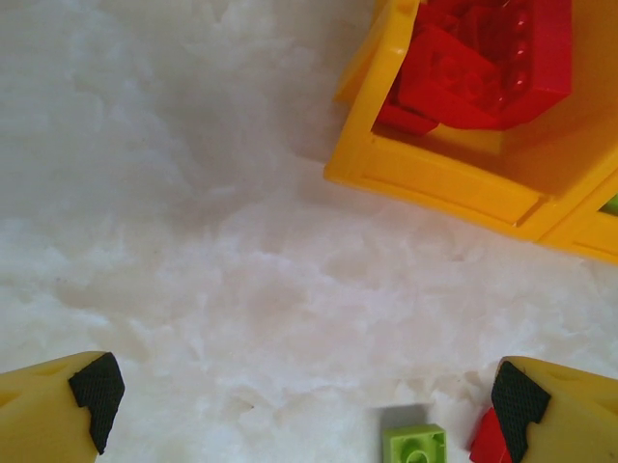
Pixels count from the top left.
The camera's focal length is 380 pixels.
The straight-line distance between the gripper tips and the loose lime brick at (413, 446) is one hundred forty-one millimetres.
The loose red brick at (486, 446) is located one hundred sixty-eight millimetres from the end effector's fingertips.
